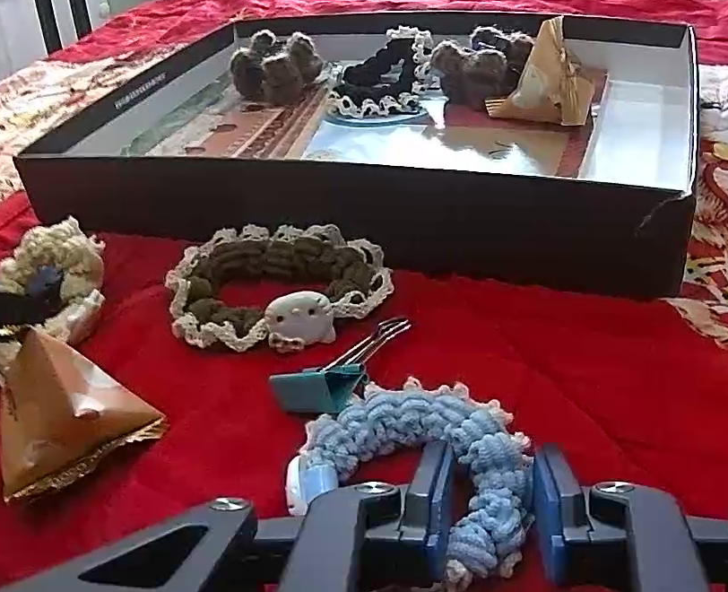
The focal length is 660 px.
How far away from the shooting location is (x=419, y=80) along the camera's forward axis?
13.84 inches

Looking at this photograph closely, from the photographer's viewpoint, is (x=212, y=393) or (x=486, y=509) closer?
(x=486, y=509)

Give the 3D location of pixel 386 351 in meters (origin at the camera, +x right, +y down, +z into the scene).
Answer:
(0.007, 0.017, 0.211)

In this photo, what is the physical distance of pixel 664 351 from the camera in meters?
0.188

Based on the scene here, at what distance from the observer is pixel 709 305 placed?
199mm

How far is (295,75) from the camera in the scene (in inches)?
14.89

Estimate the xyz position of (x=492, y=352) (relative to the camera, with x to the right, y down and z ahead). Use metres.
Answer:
(0.039, 0.017, 0.202)

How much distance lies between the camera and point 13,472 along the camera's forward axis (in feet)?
0.560

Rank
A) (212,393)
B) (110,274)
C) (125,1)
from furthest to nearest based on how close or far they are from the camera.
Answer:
(125,1) > (110,274) > (212,393)

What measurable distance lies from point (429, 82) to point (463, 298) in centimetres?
17.3

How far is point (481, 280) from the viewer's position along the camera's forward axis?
23.2 cm

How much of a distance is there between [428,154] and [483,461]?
195mm

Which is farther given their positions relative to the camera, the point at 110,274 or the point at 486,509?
the point at 110,274

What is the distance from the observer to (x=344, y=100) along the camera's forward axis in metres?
0.353

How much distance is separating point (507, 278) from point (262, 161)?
99mm

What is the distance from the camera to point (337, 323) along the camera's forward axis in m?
0.226

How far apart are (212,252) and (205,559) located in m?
0.187

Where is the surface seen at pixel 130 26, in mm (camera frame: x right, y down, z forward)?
(-279, -302, 693)

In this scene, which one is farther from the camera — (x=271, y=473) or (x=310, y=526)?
(x=271, y=473)

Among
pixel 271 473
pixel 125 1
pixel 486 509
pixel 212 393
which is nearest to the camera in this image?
pixel 486 509

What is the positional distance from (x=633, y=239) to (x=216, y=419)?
141mm

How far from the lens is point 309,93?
0.396 metres

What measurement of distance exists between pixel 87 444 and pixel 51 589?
12.3 cm
